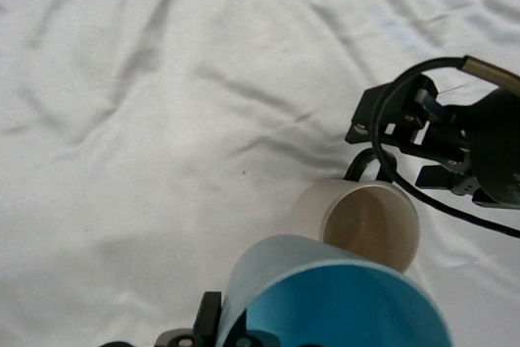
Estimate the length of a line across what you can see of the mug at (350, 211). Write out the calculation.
Real size ≈ 11.2 cm
Opposite edges: (302, 195), (419, 236)
Size in pixels = sqrt((419 - 302)^2 + (236 - 195)^2) = 124 px
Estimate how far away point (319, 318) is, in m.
0.20
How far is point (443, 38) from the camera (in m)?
0.41
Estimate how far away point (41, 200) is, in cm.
34.0
